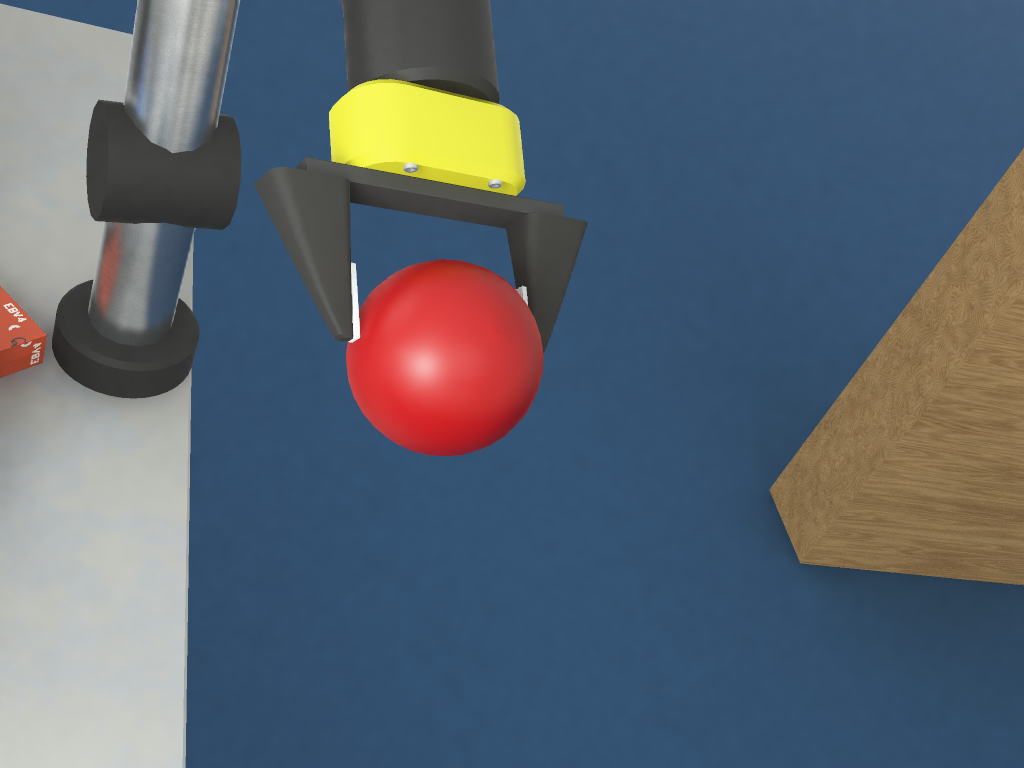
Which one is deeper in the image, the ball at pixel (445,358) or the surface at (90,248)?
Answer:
The surface at (90,248).
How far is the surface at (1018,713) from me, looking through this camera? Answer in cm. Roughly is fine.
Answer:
206 cm.
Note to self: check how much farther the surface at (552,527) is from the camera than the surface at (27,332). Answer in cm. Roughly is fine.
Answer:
116 cm.
